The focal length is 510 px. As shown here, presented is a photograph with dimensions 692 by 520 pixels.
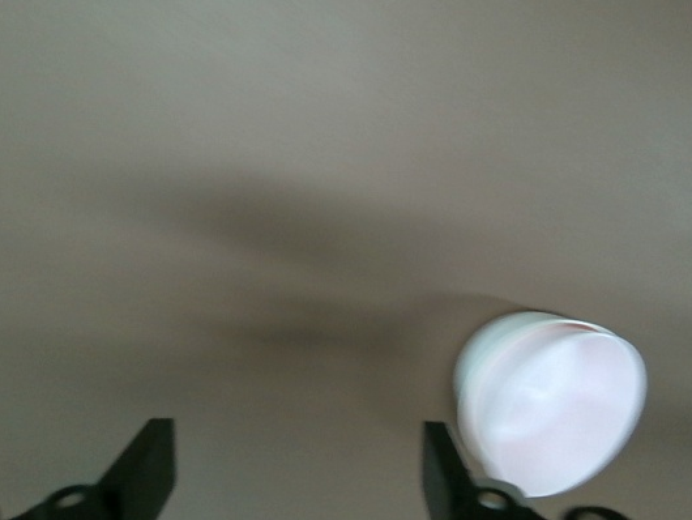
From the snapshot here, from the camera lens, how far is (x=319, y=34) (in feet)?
0.984

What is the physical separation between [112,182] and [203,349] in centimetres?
12.6

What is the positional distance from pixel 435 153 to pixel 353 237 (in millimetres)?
77

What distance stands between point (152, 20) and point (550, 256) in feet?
0.991

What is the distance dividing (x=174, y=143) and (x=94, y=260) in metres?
0.093

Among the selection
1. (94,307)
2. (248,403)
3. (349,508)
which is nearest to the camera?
(94,307)

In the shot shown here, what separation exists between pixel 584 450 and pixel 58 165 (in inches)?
15.93

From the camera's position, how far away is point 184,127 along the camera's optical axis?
305mm

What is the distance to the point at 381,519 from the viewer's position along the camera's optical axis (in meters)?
0.412

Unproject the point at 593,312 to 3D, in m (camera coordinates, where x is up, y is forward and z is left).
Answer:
(-0.039, 0.381, -0.183)

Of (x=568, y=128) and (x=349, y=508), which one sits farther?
(x=349, y=508)

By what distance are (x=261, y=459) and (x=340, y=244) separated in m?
0.175

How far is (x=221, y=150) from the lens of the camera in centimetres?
31.3

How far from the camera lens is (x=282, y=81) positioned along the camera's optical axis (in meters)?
0.305

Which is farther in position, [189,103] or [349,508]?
[349,508]

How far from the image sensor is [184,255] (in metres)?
0.329

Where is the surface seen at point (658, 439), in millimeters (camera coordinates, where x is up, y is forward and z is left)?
(-148, 425, -257)

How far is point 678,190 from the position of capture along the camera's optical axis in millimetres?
360

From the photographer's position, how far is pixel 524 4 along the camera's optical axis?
310 mm

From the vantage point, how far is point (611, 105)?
0.336m

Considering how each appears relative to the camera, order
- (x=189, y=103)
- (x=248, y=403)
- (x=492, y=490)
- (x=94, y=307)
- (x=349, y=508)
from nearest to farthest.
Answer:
(x=492, y=490)
(x=189, y=103)
(x=94, y=307)
(x=248, y=403)
(x=349, y=508)

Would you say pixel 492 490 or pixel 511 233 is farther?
pixel 511 233

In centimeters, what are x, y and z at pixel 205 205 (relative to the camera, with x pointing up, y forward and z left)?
(3.5, 32.1, 9.0)
